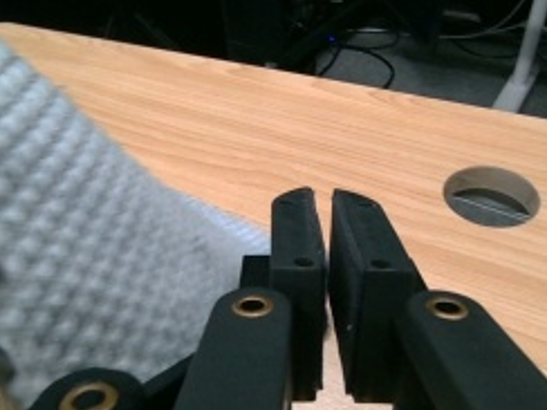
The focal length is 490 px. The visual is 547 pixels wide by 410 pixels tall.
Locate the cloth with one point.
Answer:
(32, 238)

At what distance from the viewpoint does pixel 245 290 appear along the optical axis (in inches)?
2.93

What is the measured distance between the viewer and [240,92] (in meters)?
0.373

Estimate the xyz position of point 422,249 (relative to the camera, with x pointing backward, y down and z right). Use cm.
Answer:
(-24.1, 2.2, 7.4)

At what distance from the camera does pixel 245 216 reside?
0.896ft

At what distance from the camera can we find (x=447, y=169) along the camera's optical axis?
0.283 meters

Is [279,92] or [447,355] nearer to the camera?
[447,355]

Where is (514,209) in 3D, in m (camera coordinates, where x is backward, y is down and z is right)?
(-0.256, 0.002, 0.128)

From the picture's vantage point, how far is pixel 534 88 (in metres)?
1.443

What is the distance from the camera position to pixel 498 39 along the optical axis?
1688 mm

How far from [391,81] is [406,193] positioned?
4.558 feet

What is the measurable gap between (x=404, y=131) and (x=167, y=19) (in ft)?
4.558

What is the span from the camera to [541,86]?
1.446 m

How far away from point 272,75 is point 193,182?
0.133m

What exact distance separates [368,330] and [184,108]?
1.037 ft

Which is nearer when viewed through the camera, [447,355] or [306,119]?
[447,355]

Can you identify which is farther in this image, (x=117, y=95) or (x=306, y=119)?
(x=117, y=95)

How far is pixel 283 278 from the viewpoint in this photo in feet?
0.251
